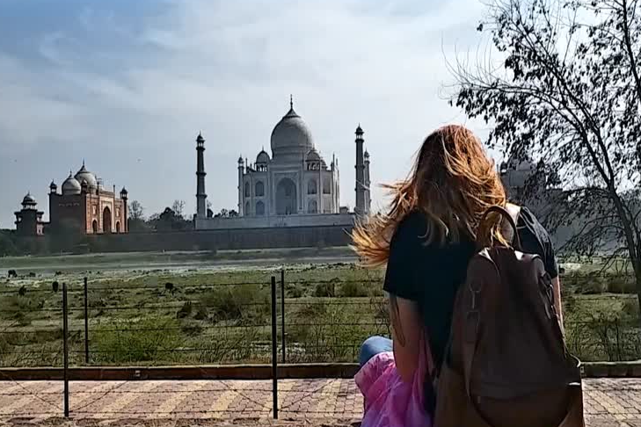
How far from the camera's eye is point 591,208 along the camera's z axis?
9.60 metres

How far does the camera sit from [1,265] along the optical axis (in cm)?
4538

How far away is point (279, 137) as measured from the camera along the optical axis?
71.0 metres

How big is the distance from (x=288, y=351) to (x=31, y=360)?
10.7 feet

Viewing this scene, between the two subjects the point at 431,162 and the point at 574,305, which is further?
the point at 574,305

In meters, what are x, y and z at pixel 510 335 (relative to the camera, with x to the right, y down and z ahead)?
(0.45, 0.29, 1.71)

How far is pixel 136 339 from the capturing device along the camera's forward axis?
29.4 feet

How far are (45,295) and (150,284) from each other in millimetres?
4208

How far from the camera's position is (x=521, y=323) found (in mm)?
1713

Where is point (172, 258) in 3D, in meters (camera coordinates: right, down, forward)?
(-10.77, 3.30, 52.87)

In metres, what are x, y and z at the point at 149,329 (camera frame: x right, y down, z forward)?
(-2.14, 1.45, 9.11)

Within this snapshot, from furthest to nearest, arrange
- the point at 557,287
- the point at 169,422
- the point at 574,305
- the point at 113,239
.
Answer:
the point at 113,239 → the point at 574,305 → the point at 169,422 → the point at 557,287

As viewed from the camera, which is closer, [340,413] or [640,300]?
[340,413]

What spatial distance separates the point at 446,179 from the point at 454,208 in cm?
9

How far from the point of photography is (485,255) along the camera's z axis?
5.82 ft

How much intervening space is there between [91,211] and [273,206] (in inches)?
673

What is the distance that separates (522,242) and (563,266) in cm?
882

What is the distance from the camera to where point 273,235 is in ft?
196

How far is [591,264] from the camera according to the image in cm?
1019

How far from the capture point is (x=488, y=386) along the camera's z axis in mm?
1695

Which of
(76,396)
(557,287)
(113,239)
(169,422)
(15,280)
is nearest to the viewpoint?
(557,287)

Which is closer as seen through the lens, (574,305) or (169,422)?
(169,422)

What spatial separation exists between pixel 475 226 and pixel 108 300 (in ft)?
63.4
